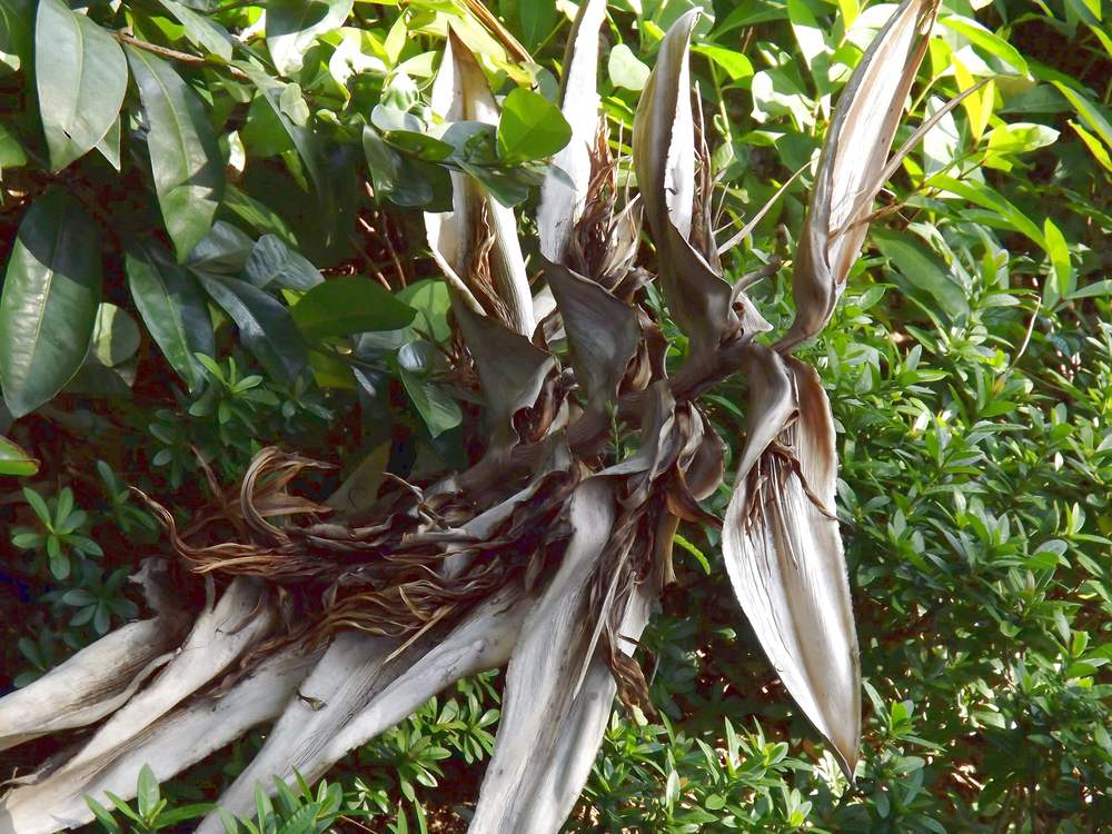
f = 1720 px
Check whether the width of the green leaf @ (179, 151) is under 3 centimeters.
No
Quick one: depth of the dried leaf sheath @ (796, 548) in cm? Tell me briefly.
The dried leaf sheath @ (796, 548) sits about 99.1 centimeters away.
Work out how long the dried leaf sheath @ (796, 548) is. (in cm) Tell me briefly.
Somewhere around 24.7 centimeters.
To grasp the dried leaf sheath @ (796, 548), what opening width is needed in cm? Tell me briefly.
I'd estimate 6.6 centimeters.
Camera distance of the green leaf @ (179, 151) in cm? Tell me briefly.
Around 108.4 centimeters.
